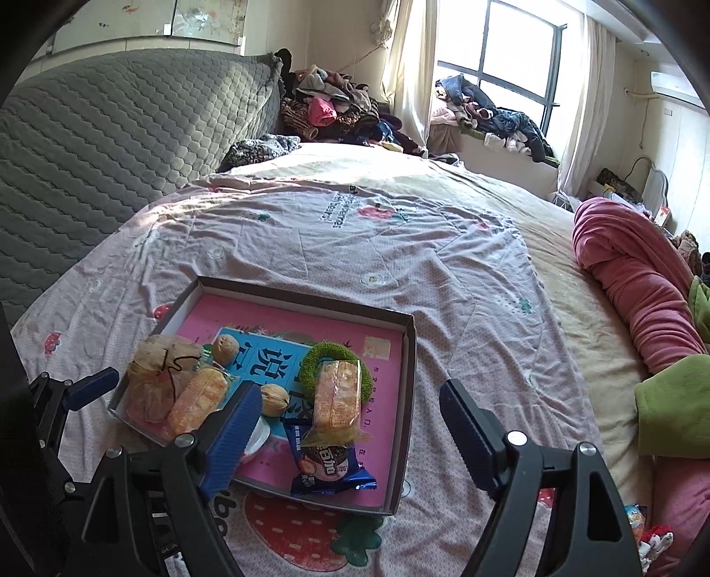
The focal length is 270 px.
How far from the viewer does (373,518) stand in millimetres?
189

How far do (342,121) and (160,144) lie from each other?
1.125 m

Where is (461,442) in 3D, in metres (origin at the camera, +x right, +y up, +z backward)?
(0.041, -0.049, -0.088)

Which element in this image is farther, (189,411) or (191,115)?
(191,115)

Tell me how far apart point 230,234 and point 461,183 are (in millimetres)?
935

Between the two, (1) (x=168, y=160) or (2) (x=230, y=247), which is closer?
(2) (x=230, y=247)

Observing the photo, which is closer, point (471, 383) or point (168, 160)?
point (471, 383)

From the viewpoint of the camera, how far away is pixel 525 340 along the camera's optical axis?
352 millimetres

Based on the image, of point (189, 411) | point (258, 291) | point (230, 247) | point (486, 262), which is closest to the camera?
point (189, 411)

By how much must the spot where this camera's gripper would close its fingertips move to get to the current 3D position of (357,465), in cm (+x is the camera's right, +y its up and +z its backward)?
(0.3, -9.6, -7.7)

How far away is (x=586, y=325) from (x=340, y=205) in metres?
0.611

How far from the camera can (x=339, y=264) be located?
0.427 m

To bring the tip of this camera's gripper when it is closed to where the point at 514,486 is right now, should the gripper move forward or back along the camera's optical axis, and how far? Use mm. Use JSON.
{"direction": "back", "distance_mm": 77}

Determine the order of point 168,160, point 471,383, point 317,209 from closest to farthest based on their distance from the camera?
1. point 471,383
2. point 317,209
3. point 168,160

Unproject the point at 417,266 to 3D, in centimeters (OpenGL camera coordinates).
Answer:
(10.4, 7.2, -42.9)

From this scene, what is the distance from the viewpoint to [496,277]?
0.451 metres

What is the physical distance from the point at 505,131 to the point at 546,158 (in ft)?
1.650

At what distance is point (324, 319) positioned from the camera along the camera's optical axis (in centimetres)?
35.0

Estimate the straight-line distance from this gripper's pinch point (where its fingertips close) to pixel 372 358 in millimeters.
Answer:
186

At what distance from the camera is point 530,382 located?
0.980 feet

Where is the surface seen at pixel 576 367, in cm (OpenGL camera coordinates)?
(35.2, -8.9, -31.6)

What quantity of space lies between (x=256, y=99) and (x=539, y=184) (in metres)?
2.530

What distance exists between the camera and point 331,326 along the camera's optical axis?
1.126ft

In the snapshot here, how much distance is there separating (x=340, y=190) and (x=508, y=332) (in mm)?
549

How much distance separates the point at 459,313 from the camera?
0.368 metres

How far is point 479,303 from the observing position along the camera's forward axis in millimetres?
397

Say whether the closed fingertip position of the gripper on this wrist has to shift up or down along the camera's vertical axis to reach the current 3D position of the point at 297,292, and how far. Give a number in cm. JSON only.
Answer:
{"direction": "up", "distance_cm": 6.2}
